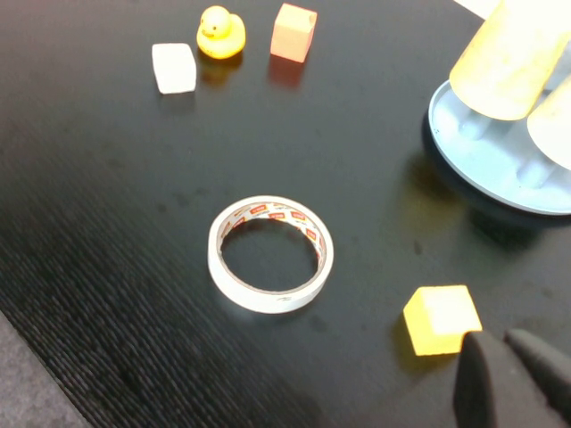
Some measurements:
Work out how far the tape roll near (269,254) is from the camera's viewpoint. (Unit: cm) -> 38.7
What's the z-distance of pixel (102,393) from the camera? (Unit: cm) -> 31.4
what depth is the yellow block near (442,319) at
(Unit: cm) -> 34.3
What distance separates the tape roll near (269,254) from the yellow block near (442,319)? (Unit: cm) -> 12.4
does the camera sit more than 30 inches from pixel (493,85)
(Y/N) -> N
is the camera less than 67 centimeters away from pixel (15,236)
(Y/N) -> Y
